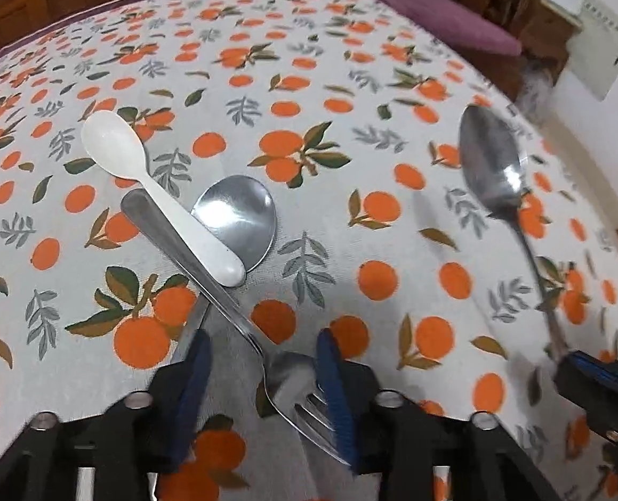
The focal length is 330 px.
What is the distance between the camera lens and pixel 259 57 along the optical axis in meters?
0.252

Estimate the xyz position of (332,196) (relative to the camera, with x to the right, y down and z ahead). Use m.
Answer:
(0.013, -0.029, 0.179)

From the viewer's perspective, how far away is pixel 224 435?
0.372 ft

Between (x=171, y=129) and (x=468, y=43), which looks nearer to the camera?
(x=171, y=129)

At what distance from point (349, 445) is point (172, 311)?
100mm

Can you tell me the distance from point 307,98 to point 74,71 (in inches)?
9.86

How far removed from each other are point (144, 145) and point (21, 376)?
0.521ft

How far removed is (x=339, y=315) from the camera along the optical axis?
14.5 cm

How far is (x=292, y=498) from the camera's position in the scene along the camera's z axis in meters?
0.103

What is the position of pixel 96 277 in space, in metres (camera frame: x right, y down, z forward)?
(-0.105, 0.013, 0.139)

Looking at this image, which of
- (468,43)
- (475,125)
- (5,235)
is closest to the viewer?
(475,125)

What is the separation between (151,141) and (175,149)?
0.068 feet

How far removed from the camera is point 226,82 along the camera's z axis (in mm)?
228

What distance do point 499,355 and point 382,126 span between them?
165mm

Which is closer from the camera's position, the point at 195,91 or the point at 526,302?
the point at 526,302

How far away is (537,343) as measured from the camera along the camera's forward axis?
149 mm

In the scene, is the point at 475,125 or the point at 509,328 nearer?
the point at 475,125

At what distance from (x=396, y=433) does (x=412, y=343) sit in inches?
3.17

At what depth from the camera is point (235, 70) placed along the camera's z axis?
239 mm

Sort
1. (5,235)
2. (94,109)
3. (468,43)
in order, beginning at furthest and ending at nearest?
1. (468,43)
2. (94,109)
3. (5,235)

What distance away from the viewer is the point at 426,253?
0.551ft

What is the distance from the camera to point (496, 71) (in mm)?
762

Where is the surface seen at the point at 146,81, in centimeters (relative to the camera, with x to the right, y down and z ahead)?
(-13.2, -14.5, 22.6)
